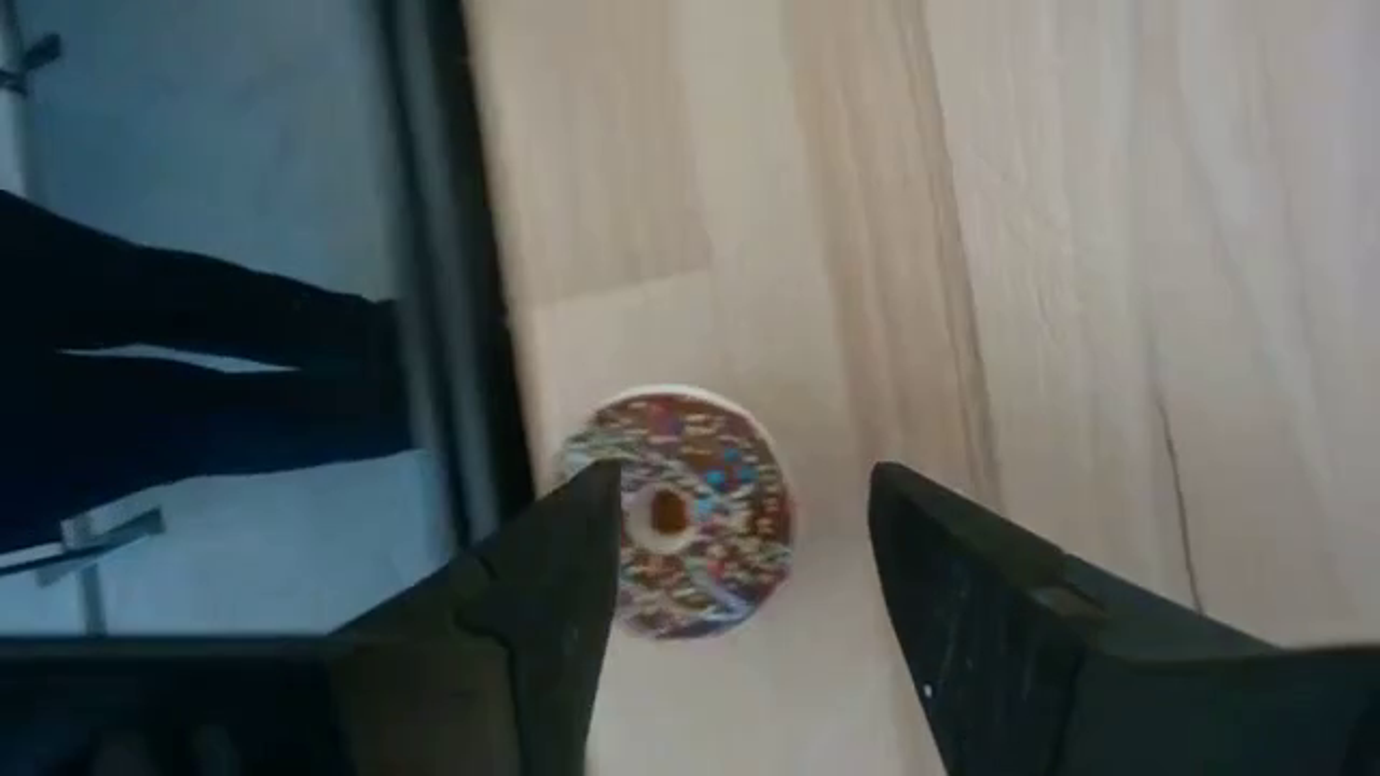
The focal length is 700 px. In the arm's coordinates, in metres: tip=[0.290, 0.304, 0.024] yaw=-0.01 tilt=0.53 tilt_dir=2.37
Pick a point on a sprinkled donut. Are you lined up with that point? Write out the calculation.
Sprinkled donut: pixel (680, 537)
Spot straight below the gripper: (784, 493)
Gap right in the image ≈ -0.019 m
Gap up in the image ≈ -0.009 m
Image right, in the arm's axes = (cos(yaw), sin(yaw)) = (cos(-0.01), sin(-0.01)) = (1.000, -0.010)
Image up, in the arm's axes = (-sin(yaw), cos(yaw)) = (0.010, 1.000)
Move = gap right · image right + gap up · image up = -0.019 · (1.000, -0.010) + (-0.009) · (0.010, 1.000) = (-0.019, -0.009) m
Goal = tip + move = (0.290, 0.304) + (-0.019, -0.009) = (0.271, 0.295) m
Distance to move = √((-0.019)² + (-0.009)²) = 0.021 m
Lined up (within 0.02 m)? 0.021 ≥ 0.02, so no
